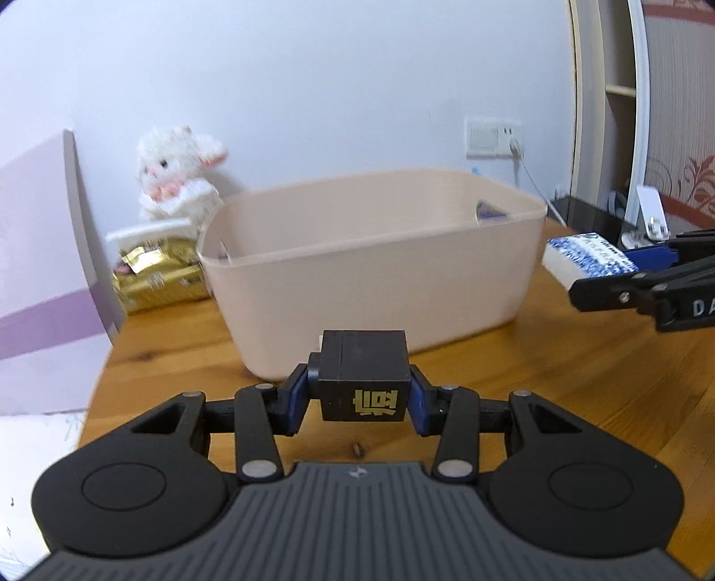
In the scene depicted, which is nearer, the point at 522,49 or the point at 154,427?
the point at 154,427

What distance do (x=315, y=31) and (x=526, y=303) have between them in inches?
22.11

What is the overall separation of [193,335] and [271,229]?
0.15m

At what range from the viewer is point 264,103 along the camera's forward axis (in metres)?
0.51

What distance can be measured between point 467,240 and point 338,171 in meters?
0.45

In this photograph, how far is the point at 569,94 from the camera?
66.2 cm

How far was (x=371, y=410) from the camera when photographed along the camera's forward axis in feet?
0.45

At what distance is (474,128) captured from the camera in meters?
0.64

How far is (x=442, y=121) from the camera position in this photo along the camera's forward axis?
620mm

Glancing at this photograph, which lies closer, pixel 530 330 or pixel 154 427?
pixel 154 427

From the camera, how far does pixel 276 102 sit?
1.684ft

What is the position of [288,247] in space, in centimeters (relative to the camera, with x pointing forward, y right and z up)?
(39.9, -8.5, 5.3)

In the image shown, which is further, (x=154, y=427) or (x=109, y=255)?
(x=109, y=255)

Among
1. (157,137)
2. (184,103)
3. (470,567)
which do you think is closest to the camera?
(470,567)

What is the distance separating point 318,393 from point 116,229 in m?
0.62

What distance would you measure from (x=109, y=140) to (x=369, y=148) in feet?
1.66

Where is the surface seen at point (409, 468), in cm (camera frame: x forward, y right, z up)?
(6.0, 1.0, -3.6)

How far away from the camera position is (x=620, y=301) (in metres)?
0.13

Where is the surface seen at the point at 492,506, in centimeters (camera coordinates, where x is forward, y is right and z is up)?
(4.7, 2.4, -3.9)

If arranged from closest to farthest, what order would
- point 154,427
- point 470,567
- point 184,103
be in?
point 470,567 → point 154,427 → point 184,103

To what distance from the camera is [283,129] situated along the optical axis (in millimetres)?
542

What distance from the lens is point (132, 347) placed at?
320 millimetres

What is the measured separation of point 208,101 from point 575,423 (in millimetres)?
631
